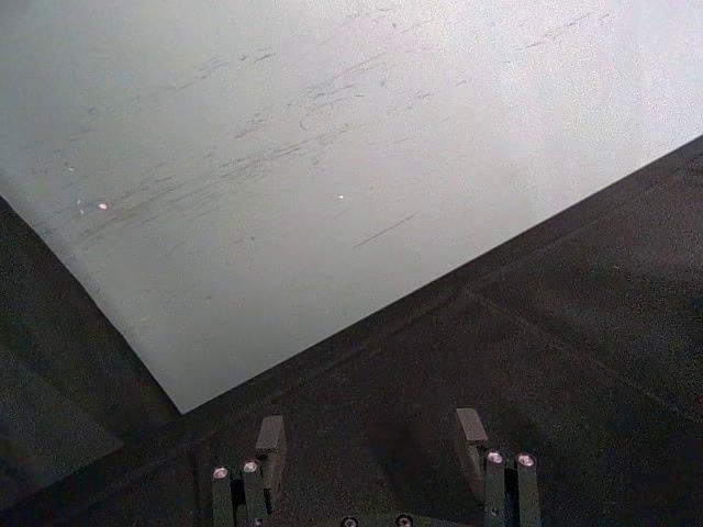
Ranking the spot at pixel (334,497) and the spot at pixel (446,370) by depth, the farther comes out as the spot at pixel (446,370).
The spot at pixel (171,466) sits 357 millimetres from the camera.
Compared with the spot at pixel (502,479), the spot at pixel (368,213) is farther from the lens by 597 millimetres.
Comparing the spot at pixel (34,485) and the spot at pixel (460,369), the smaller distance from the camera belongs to the spot at pixel (460,369).
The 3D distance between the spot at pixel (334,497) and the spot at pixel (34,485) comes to 453 millimetres.
